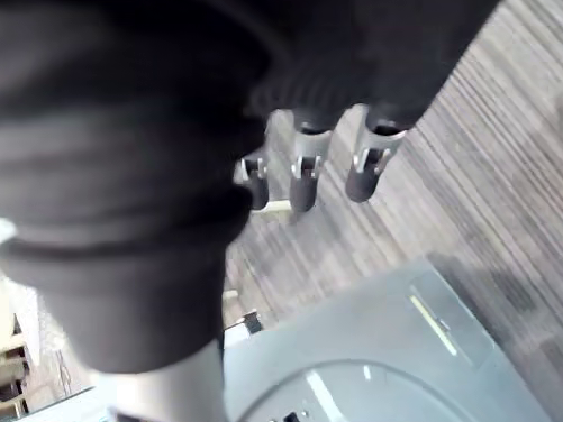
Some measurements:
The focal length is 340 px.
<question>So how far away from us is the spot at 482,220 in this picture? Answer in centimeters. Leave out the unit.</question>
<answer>54.4</answer>
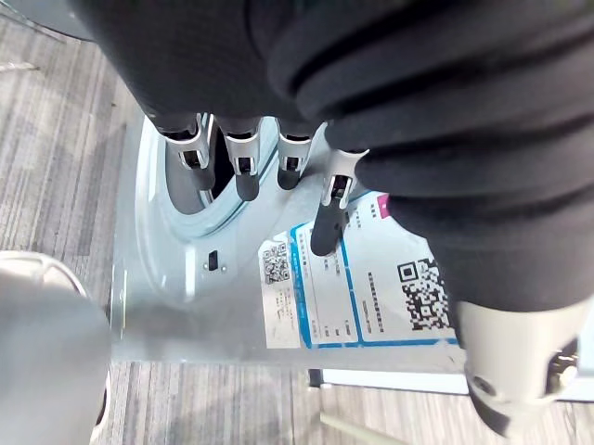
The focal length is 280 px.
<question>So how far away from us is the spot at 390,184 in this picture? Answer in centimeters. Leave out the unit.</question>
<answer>6.7</answer>
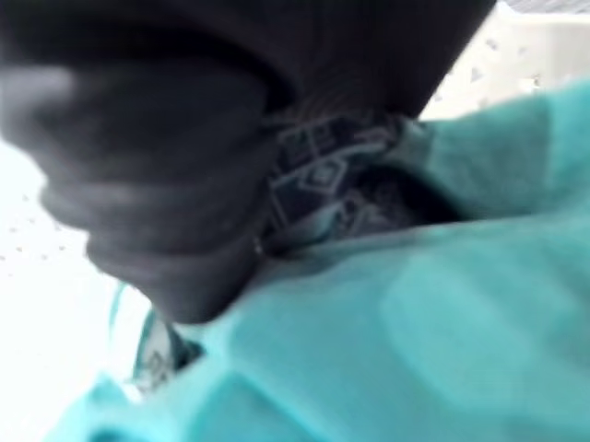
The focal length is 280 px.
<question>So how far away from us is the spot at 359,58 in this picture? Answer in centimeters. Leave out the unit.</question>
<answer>9.0</answer>
